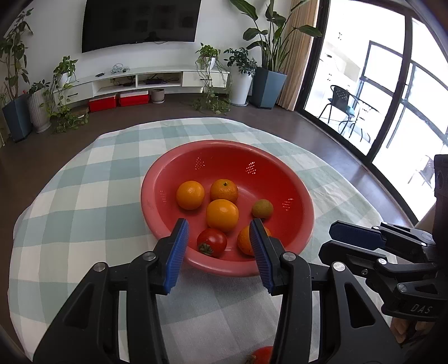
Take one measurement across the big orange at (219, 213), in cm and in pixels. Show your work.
Actual size ≈ 3.8 cm
Edge pixels: (206, 209), (238, 220)
Size in pixels = √((238 - 206)² + (220 - 209)²) = 34 px
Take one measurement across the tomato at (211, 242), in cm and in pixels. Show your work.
Actual size ≈ 3.1 cm
Edge pixels: (197, 237), (225, 247)
Size in pixels = √((225 - 197)² + (247 - 237)²) = 30 px
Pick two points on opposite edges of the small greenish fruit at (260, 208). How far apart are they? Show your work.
Actual size ≈ 2.8 cm
Edge pixels: (252, 207), (273, 211)
Size in pixels = √((273 - 252)² + (211 - 207)²) = 21 px
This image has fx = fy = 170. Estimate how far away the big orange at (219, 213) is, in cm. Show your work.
Distance from the camera = focal length · actual size / size in pixels = 170 · 3.8 / 34 = 19.0 cm
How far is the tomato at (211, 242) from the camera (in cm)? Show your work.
Distance from the camera = focal length · actual size / size in pixels = 170 · 3.1 / 30 = 17.6 cm
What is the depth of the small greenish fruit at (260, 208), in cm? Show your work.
Distance from the camera = focal length · actual size / size in pixels = 170 · 2.8 / 21 = 22.7 cm
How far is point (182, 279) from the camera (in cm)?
15.3
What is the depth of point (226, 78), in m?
1.735
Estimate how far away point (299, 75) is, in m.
1.891
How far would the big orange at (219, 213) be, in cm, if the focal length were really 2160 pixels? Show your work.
Distance from the camera = focal length · actual size / size in pixels = 2160 · 3.8 / 34 = 241.4 cm
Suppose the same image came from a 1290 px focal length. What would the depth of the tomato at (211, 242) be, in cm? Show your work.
Distance from the camera = focal length · actual size / size in pixels = 1290 · 3.1 / 30 = 133.3 cm
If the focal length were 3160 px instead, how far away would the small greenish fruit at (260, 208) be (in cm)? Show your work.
Distance from the camera = focal length · actual size / size in pixels = 3160 · 2.8 / 21 = 421.3 cm
